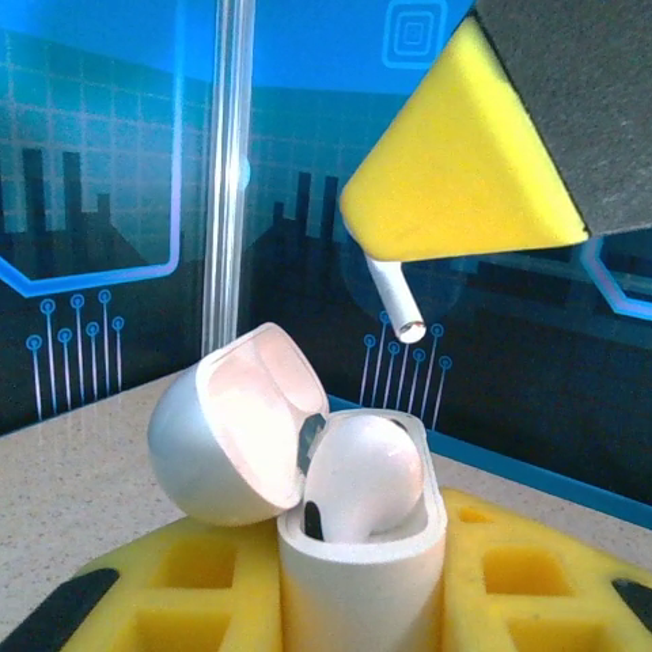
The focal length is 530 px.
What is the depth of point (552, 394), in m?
0.617
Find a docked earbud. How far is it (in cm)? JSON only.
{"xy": [363, 482], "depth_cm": 6.5}
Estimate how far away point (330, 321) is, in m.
0.746
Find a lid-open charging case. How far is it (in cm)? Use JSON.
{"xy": [224, 428], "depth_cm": 5.8}
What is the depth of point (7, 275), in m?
0.548
